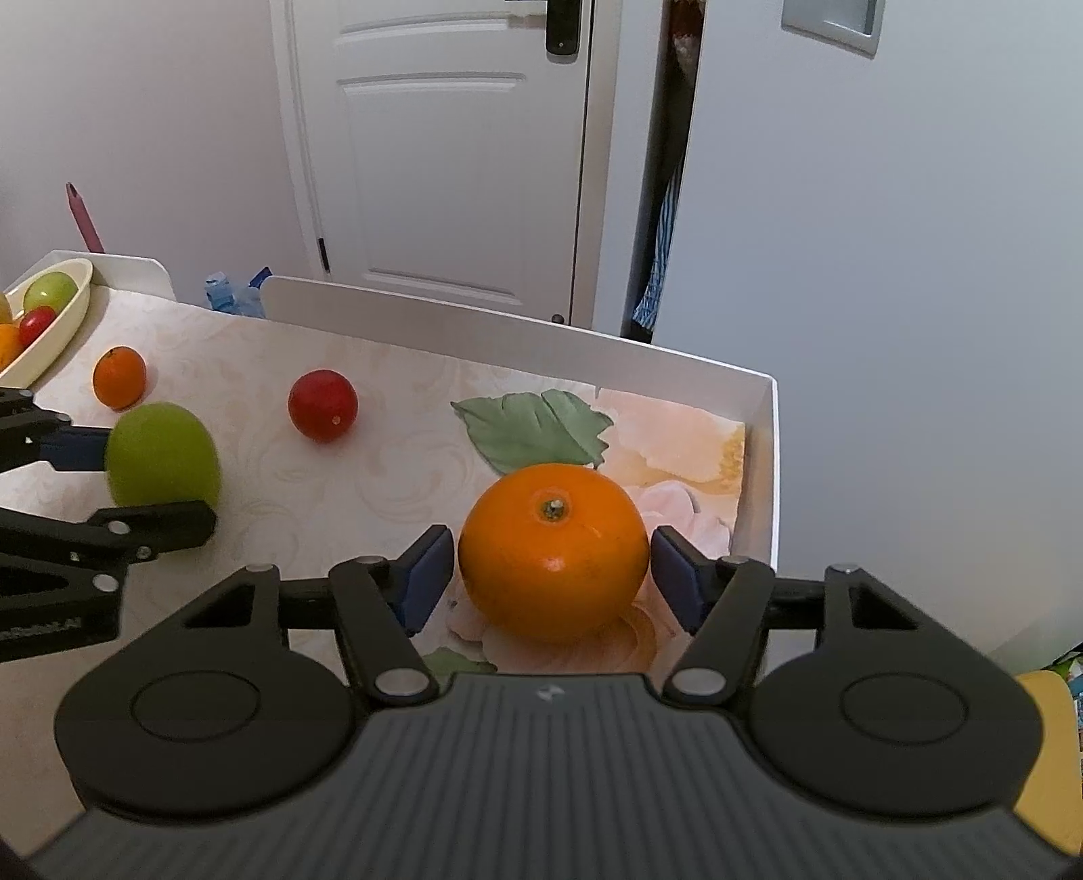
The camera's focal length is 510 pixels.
**Dragging the mouse pointer from the green apple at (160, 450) to the big orange at (554, 551) in this image, which way would it move, right or left?
[1] right
[2] left**
[1]

**Would shoving the green apple rightward bring it closer to the middle of the picture?
[1] no
[2] yes**
[2]

